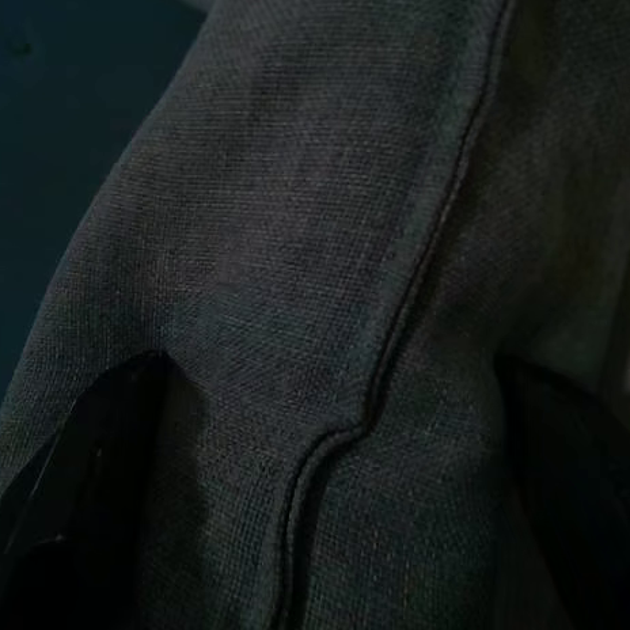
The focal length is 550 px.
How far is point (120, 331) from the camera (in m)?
0.108
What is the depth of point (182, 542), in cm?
8.7
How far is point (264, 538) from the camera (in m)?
0.082
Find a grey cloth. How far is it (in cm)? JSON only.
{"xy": [375, 189], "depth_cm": 8.8}
